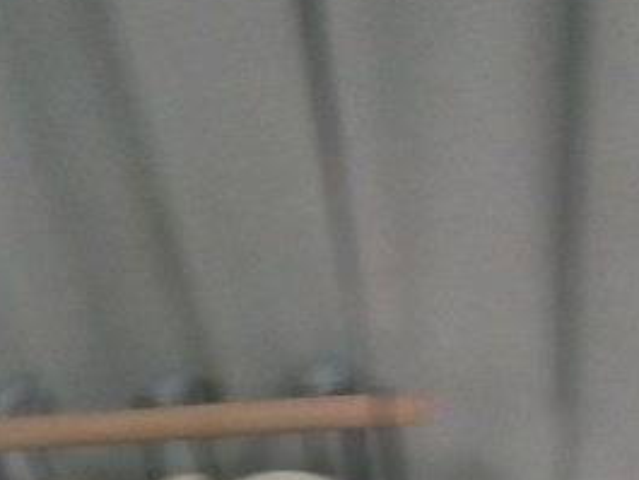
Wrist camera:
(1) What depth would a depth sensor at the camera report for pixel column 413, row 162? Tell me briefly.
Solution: 0.372 m.
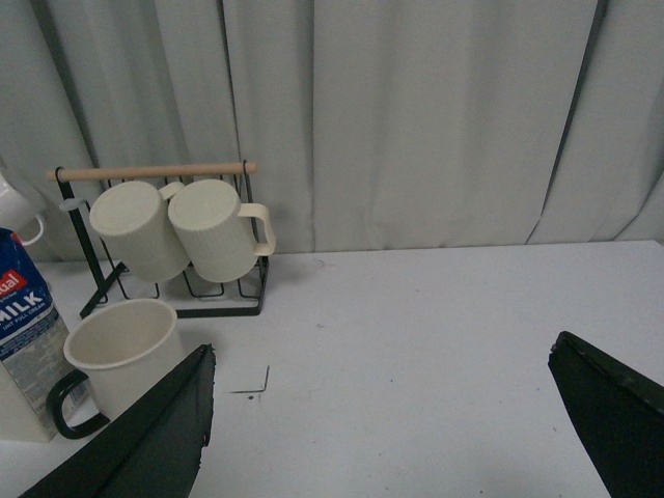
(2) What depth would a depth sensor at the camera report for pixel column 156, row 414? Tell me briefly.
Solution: 0.074 m.
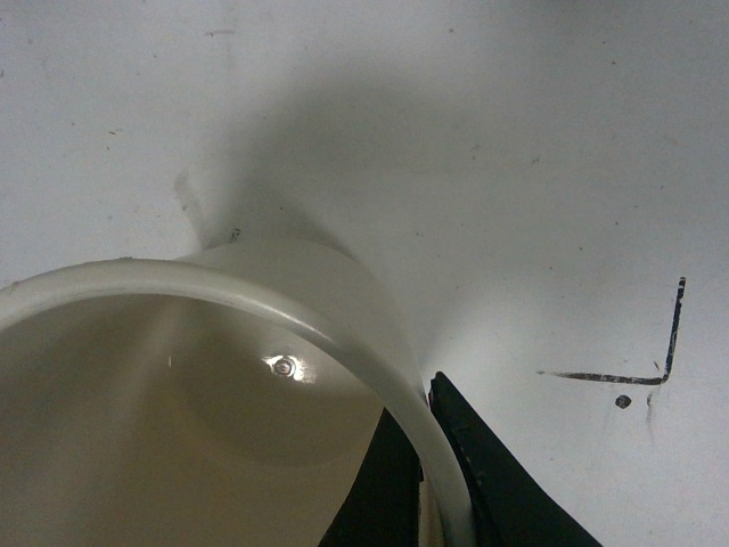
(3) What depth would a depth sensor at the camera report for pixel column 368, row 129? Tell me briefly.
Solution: 0.145 m.
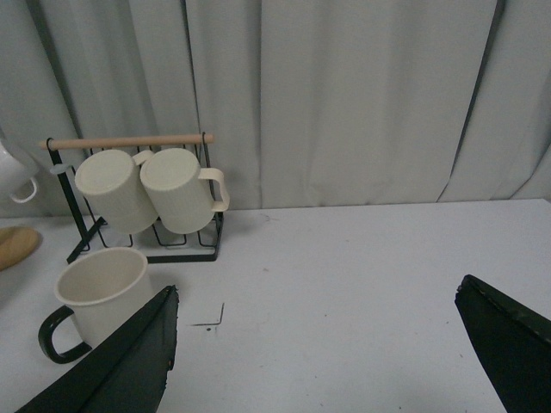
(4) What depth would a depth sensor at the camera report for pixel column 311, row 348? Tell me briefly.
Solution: 0.383 m.
